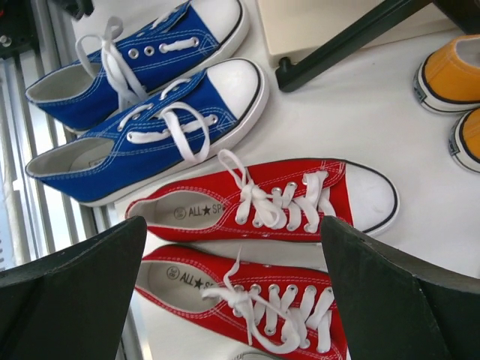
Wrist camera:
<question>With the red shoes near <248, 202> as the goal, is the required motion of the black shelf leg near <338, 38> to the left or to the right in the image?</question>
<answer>left</answer>
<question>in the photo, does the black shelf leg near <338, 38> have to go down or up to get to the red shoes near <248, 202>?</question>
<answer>down</answer>
